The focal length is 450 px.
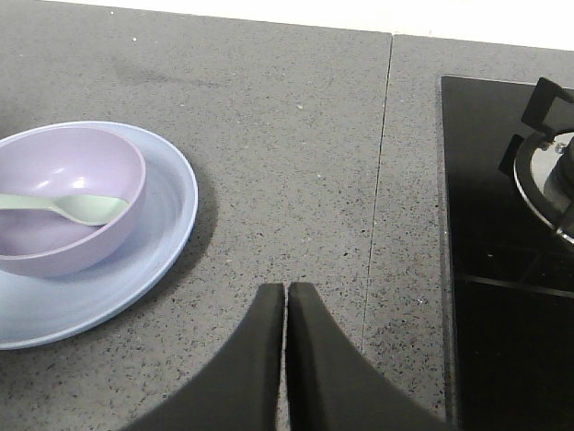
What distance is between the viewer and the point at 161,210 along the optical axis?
381 millimetres

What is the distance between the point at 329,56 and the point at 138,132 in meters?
0.280

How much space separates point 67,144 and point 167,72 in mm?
210

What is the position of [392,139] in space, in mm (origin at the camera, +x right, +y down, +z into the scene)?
(108, -78, 463)

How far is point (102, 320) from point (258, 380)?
0.252 metres

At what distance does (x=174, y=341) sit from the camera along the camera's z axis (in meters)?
0.312

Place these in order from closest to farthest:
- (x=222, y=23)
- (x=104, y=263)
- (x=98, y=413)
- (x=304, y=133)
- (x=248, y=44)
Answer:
(x=98, y=413) < (x=104, y=263) < (x=304, y=133) < (x=248, y=44) < (x=222, y=23)

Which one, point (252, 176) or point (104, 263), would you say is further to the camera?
point (252, 176)

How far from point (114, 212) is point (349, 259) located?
0.192 m

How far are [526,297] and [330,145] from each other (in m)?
0.221

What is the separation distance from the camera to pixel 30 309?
31.6cm

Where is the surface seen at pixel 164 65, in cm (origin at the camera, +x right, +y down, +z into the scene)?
(-15.3, -18.7, 56.4)

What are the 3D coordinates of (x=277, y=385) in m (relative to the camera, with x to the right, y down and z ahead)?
(-0.002, 0.033, 0.088)

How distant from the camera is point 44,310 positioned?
31.6 cm

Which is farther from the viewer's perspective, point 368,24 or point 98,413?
point 368,24

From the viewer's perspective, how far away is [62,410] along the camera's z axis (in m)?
0.281

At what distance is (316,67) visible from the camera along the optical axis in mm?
560

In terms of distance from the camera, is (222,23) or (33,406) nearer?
(33,406)

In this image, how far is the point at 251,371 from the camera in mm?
76

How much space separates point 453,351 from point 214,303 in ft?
0.550

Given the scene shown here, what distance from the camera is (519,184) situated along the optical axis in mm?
406

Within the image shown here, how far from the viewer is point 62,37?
0.625 m

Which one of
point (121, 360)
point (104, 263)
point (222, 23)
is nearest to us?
point (121, 360)
